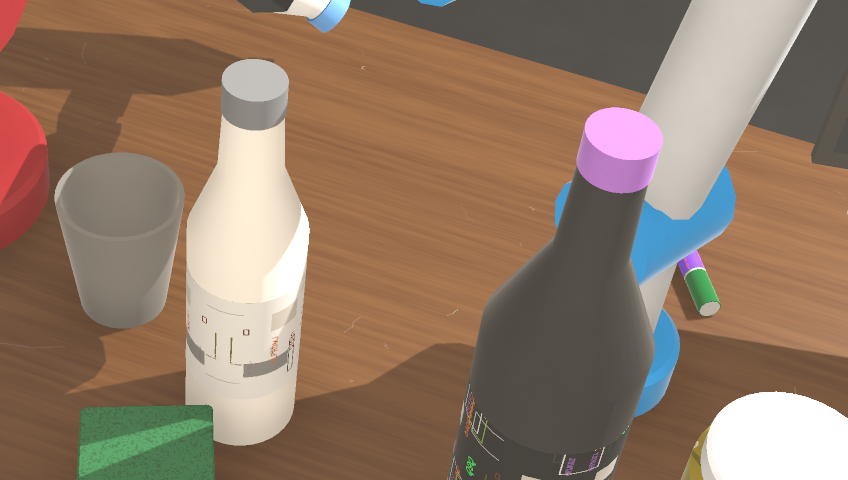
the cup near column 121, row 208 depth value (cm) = 87.0
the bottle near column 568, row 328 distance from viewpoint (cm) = 61.3
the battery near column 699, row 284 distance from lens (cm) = 92.7
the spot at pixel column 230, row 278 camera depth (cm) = 72.5
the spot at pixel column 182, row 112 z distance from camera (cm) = 100.4
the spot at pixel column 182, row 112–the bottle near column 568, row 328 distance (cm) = 46.4
